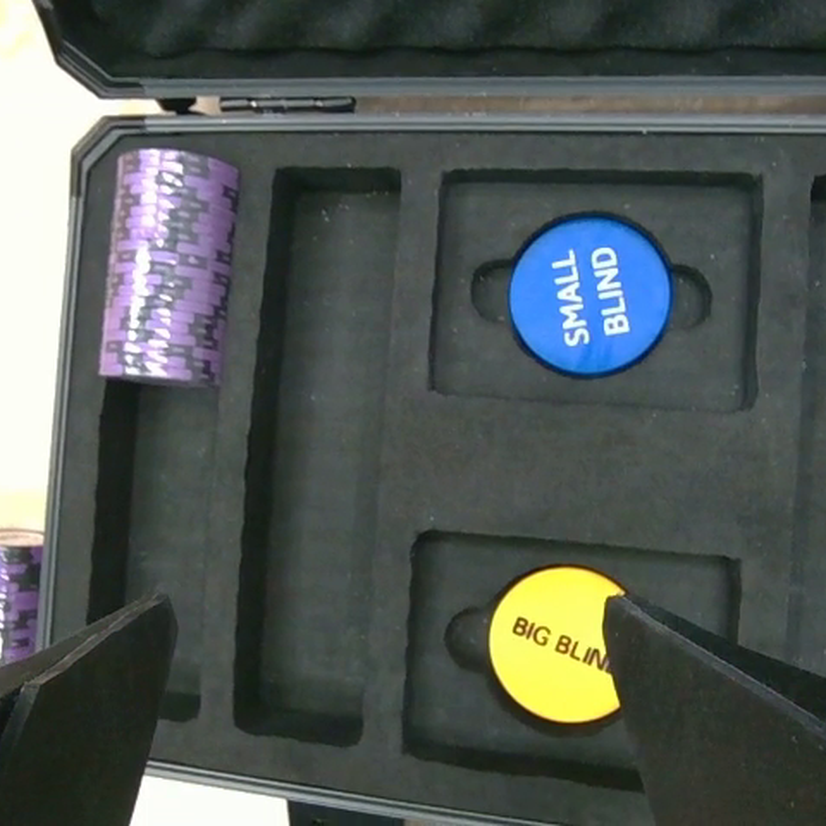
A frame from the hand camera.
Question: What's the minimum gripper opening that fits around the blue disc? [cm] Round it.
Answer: Around 5 centimetres across.

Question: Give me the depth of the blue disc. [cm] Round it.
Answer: I'd say 23 centimetres.

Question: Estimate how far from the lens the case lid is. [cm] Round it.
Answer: Around 24 centimetres.

